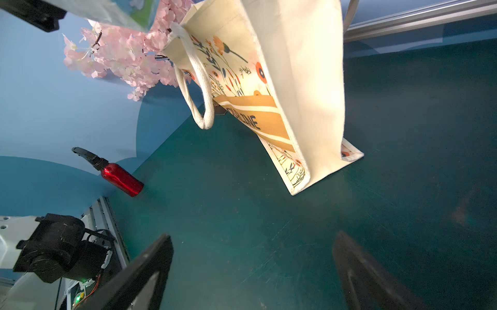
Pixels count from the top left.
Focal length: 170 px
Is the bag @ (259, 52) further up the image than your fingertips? Yes.
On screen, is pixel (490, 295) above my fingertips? No.
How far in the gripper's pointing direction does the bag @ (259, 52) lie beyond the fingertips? Around 15.8 cm forward.
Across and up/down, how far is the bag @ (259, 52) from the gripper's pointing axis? Shift 1.2 cm to the right and 9.2 cm up.
